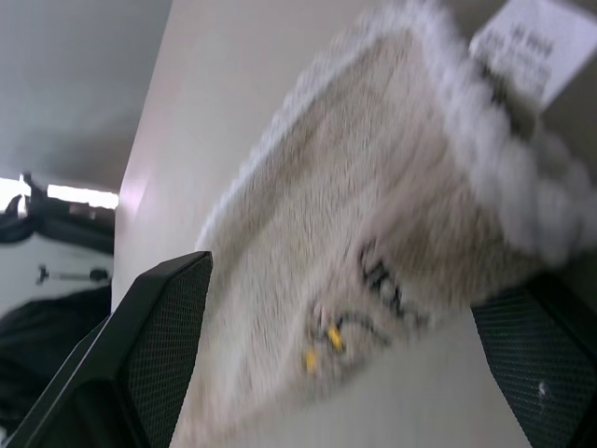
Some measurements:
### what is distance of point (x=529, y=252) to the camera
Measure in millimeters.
64mm

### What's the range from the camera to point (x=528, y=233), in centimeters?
6.3cm

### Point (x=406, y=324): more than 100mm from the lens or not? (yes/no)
No

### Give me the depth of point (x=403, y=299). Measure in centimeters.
7.8cm

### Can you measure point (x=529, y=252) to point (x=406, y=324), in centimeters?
3.1cm

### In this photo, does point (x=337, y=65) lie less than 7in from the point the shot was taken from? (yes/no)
Yes

